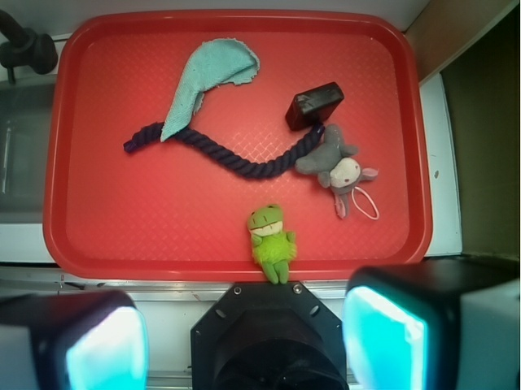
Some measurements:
Report the point-to-point distance between the black block at pixel (313, 106) and the gray mouse toy at pixel (335, 165).
Approx. 0.061m
Where along the depth axis is the teal cloth, counting from the camera?
Approx. 0.288m
How far is the tray at pixel (82, 220) away from the green frog toy at pixel (270, 240)?
Approx. 0.206m
From the image, estimate how long the black block really is.
Approx. 0.060m
depth of the green frog toy at pixel (270, 240)
Approx. 0.255m
the depth at the gray mouse toy at pixel (335, 165)?
Approx. 0.265m
